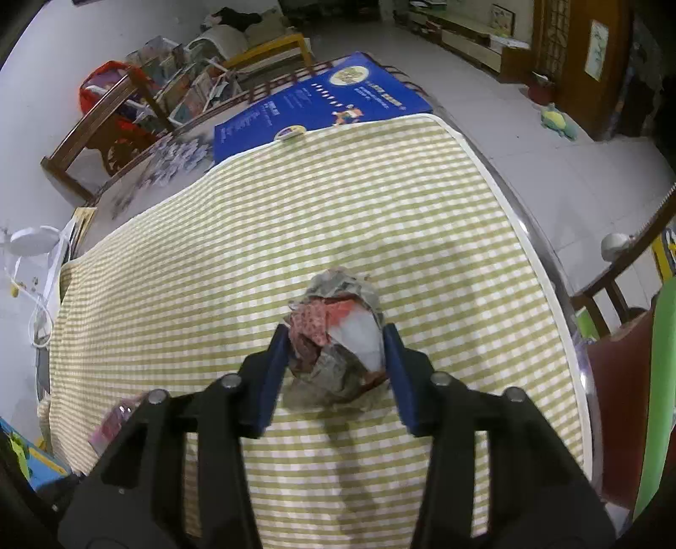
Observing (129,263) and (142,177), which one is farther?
(142,177)

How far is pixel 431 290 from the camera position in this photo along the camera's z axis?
0.16 metres

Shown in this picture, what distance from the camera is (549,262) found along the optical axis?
0.15 m

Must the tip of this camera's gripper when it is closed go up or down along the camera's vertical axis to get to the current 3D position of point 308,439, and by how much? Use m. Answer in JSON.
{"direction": "down", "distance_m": 0.073}

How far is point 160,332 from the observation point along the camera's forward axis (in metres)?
0.20

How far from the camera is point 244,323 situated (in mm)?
181

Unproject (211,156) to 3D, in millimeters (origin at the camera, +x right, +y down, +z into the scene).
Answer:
(-170, -148, 305)

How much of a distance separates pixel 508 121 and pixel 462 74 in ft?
2.49

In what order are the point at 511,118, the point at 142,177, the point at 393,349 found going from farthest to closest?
the point at 511,118 > the point at 142,177 > the point at 393,349

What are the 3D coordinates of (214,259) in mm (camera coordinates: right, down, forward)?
(-108, -5, 214)

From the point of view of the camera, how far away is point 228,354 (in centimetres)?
17.3

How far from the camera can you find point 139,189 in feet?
1.11

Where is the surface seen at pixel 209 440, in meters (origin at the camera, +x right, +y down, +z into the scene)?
(-0.033, 0.045, 0.050)

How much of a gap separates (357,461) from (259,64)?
6.490 ft

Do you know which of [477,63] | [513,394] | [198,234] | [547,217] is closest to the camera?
[513,394]

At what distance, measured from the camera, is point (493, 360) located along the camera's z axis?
0.13 m

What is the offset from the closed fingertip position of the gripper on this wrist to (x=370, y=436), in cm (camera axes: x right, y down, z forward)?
(1.9, 6.6, 0.2)

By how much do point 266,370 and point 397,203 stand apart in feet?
0.51

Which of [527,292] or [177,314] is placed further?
[177,314]

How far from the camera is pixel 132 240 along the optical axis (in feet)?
0.89

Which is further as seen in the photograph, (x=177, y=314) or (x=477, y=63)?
(x=477, y=63)

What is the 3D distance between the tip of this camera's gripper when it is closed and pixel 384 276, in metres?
0.06

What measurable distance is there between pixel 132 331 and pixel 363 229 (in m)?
0.25

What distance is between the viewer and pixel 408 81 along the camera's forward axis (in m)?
0.30

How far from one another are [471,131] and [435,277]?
4.920ft

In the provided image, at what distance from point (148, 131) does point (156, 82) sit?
386 millimetres

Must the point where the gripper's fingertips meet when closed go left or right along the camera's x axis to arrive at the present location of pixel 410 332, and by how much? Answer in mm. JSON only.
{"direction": "right", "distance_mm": 45}
